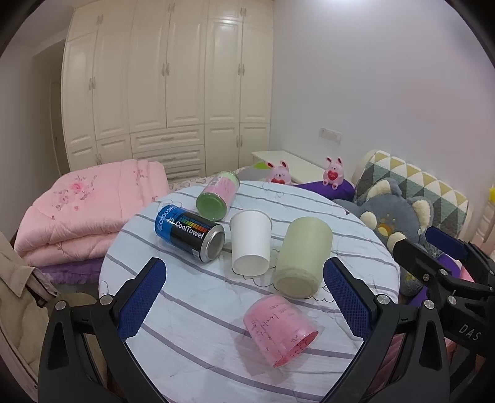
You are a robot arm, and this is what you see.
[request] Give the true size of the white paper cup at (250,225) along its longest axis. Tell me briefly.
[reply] It comes to about 103 millimeters.
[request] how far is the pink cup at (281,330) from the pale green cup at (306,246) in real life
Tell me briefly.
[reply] ~121 millimeters
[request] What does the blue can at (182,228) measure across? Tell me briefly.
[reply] Close to 60 millimeters.
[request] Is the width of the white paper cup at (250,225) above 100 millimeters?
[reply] No
